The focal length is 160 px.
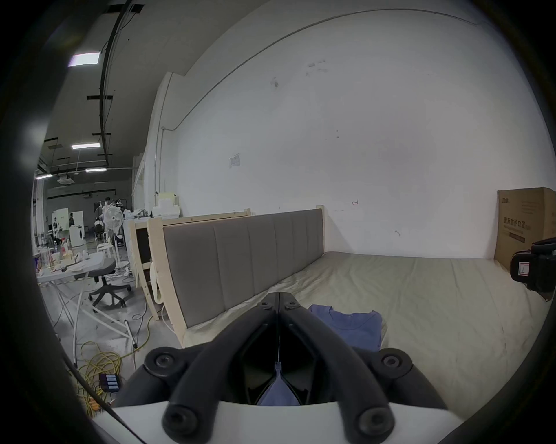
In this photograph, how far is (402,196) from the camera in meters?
0.934

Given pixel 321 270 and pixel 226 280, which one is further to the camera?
pixel 321 270

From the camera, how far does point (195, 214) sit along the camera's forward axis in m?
2.753

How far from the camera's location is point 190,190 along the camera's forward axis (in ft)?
9.141

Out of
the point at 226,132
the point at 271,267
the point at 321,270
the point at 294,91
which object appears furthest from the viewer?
the point at 226,132

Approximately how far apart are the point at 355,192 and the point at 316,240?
47.5 centimetres

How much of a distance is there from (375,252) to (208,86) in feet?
12.187

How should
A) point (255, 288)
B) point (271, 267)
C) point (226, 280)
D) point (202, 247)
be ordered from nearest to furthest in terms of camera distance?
1. point (202, 247)
2. point (226, 280)
3. point (255, 288)
4. point (271, 267)

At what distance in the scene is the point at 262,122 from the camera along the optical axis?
1601mm

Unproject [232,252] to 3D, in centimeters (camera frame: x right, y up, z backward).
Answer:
(-17.3, -11.3, -59.2)

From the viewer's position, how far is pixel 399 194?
948 millimetres

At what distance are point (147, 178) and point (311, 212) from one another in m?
4.132

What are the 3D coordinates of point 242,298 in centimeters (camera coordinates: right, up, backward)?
(-15.0, -31.6, -62.2)

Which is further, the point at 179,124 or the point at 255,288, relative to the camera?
the point at 179,124

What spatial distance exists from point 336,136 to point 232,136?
139.8 centimetres

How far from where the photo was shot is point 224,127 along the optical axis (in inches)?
79.42

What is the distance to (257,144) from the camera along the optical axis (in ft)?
5.510

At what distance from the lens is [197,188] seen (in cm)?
259.5

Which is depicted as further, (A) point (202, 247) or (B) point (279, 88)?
(B) point (279, 88)

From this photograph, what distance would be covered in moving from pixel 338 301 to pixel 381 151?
105.9cm

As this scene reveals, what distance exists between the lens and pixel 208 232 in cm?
51.8

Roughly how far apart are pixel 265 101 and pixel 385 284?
2.021 meters

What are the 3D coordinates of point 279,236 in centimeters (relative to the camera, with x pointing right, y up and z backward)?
(0.3, -6.7, -81.4)
